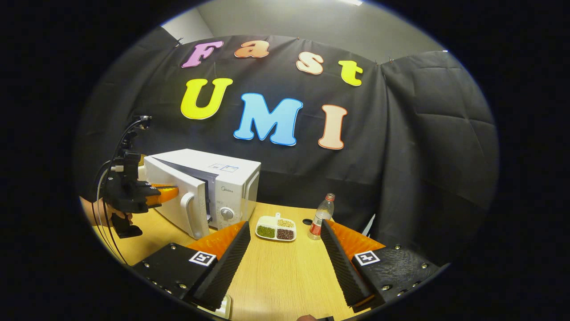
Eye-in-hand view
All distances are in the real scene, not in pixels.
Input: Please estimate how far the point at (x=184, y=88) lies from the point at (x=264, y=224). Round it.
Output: Around 1.02 metres
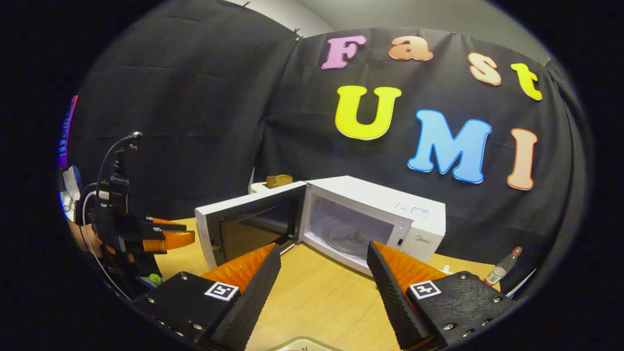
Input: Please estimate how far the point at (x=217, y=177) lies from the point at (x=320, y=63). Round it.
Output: Around 1.11 metres
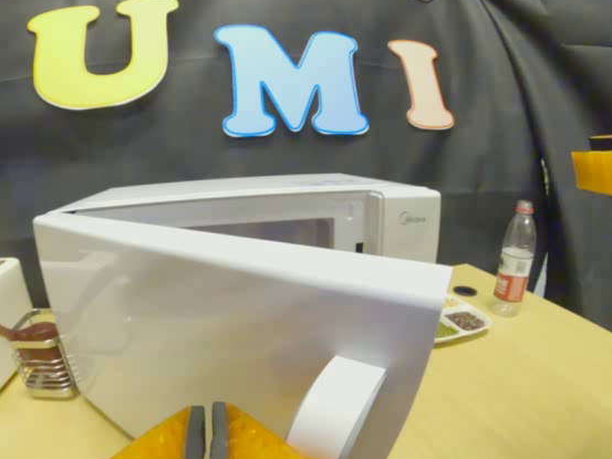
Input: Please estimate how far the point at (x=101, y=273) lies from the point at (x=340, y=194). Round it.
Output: Around 0.25 metres
